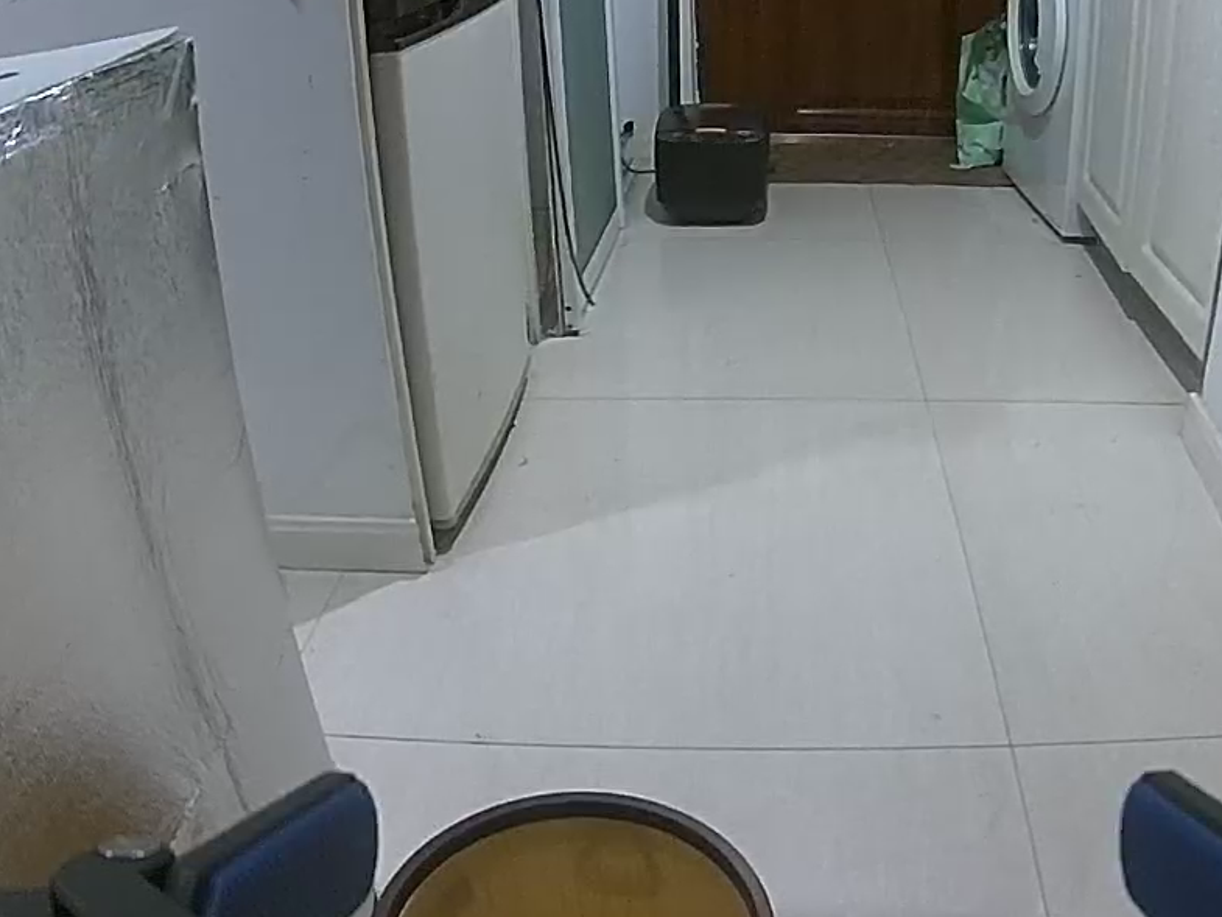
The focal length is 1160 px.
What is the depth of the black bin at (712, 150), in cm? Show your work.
True size ~ 25.0 cm
Edges: (656, 165), (768, 165)
Size in pixels = 768 - 656 = 112 px
Distance = focal length * true size / size in pixels = 1160 * 25.0 / 112 = 258.9 cm
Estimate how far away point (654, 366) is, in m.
1.924
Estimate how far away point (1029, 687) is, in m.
1.228
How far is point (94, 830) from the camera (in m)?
0.491
